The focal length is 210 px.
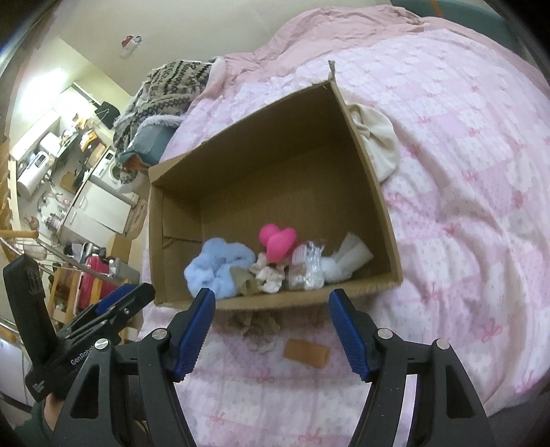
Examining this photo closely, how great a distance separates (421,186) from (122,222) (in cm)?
299.8

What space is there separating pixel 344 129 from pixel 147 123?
26.50 inches

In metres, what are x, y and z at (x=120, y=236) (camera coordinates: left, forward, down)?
(1.712, 1.932, -0.024)

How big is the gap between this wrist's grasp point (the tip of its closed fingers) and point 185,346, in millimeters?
68

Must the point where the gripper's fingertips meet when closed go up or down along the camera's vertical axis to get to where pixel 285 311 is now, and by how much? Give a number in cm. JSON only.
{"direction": "down", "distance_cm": 5.1}

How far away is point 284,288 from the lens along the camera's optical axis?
0.247 m

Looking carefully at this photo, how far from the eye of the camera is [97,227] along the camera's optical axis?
1.884 metres

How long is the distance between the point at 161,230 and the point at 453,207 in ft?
1.299

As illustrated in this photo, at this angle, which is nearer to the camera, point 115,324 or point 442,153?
point 115,324

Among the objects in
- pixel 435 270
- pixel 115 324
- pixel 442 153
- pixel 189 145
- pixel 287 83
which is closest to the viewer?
pixel 115 324

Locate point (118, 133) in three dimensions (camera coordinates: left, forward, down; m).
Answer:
(0.796, 0.767, -0.540)

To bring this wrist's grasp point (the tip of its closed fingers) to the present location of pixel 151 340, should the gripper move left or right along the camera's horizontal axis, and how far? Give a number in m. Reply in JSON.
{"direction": "left", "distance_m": 0.050}

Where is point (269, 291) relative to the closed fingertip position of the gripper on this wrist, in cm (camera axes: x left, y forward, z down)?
(0.6, 10.8, 2.4)

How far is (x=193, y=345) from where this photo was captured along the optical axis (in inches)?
3.15

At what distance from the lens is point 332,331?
0.201 metres

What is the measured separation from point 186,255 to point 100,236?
248.9cm

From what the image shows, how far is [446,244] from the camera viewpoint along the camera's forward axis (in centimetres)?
17.8

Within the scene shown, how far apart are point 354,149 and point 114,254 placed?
232.6 centimetres

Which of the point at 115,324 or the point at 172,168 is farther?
the point at 172,168

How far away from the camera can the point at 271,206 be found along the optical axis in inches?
11.37

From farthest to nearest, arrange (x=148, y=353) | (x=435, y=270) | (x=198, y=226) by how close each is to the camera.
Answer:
(x=198, y=226) > (x=435, y=270) > (x=148, y=353)

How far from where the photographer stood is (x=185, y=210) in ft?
1.090

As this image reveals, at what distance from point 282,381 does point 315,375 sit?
41mm

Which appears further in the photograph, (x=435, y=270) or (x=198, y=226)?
(x=198, y=226)

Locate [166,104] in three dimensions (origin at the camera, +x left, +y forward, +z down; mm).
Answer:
(396, 597, -497)

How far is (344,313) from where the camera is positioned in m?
0.091

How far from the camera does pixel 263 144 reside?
0.800 feet
